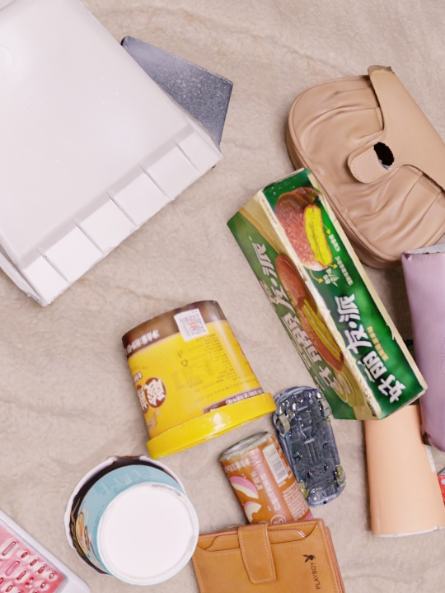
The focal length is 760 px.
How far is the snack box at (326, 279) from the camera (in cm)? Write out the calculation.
Opposite edges: (264, 189), (388, 416)
Physical span: about 25.2 cm
Span in the image = sqrt((388 - 264)^2 + (416 - 189)^2) = 259 px
Distance from the camera = focal length * physical span / span in the image = 760 * 25.2 / 259 = 73.9 cm
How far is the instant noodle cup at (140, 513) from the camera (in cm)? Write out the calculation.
Opposite edges: (66, 524), (199, 524)
Physical span: about 11.2 cm
Span in the image = 199 - 66 = 133 px
Distance from the camera = focal length * physical span / span in the image = 760 * 11.2 / 133 = 64.0 cm
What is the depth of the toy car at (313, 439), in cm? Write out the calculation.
Opposite edges: (292, 387), (329, 502)
Physical span: about 12.0 cm
Span in the image = sqrt((329 - 292)^2 + (502 - 387)^2) = 121 px
Distance from the camera = focal length * physical span / span in the image = 760 * 12.0 / 121 = 75.4 cm
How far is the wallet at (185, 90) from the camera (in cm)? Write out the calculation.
Opposite edges: (122, 38), (221, 139)
Physical span: about 13.9 cm
Span in the image = sqrt((221 - 122)^2 + (139 - 38)^2) = 141 px
Distance from the camera = focal length * physical span / span in the image = 760 * 13.9 / 141 = 74.9 cm
